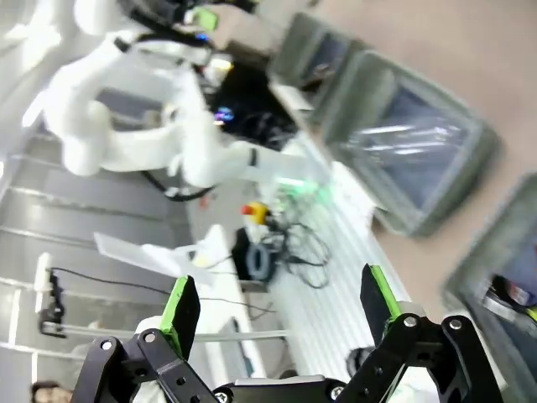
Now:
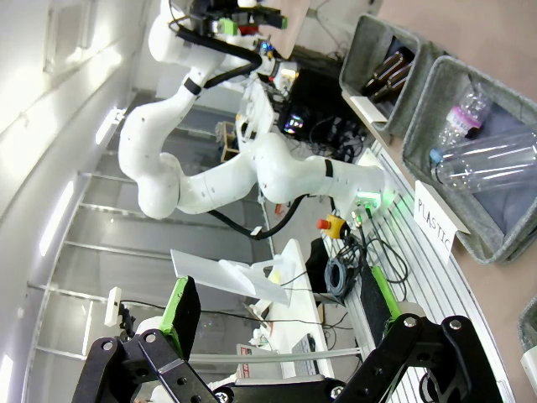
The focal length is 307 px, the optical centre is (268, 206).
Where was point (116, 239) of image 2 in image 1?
[41, 225]
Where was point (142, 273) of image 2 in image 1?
[66, 262]
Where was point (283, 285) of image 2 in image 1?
[207, 268]
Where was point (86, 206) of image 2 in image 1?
[14, 189]
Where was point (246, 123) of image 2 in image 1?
[174, 111]
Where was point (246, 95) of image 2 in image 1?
[176, 84]
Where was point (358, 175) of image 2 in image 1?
[282, 162]
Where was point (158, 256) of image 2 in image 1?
[81, 244]
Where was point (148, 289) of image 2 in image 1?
[72, 278]
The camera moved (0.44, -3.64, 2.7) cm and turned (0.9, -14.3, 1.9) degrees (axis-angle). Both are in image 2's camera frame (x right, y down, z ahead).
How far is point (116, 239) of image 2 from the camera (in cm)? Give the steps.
Match in image 1: (41, 225)
Lens distortion: too large to triangulate
Depth by eye ≈ 347.4 cm
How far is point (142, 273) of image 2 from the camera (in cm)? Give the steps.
Match in image 1: (66, 262)
Lens distortion: too large to triangulate
Depth by eye ≈ 337.9 cm
